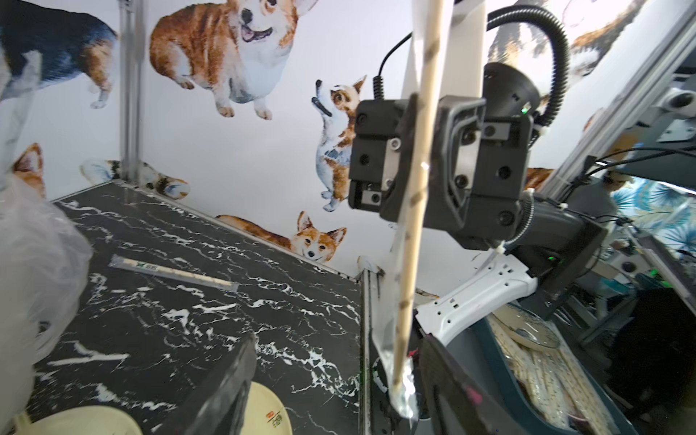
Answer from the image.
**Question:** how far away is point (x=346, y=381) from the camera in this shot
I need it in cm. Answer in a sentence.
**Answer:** The range from the camera to point (x=346, y=381) is 44.5 centimeters.

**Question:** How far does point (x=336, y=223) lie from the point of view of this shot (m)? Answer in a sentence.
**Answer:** Measured from the camera, point (x=336, y=223) is 0.696 meters away.

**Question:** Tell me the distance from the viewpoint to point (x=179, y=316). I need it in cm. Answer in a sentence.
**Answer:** The estimated depth of point (x=179, y=316) from the camera is 41.9 centimeters.

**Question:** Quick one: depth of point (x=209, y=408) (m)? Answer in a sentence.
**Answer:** From where the picture was taken, point (x=209, y=408) is about 0.060 meters away.

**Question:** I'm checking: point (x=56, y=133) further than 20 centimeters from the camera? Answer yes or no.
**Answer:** yes

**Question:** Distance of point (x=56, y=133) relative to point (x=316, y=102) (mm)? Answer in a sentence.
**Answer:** Going straight from point (x=316, y=102) to point (x=56, y=133) covers 533 millimeters.

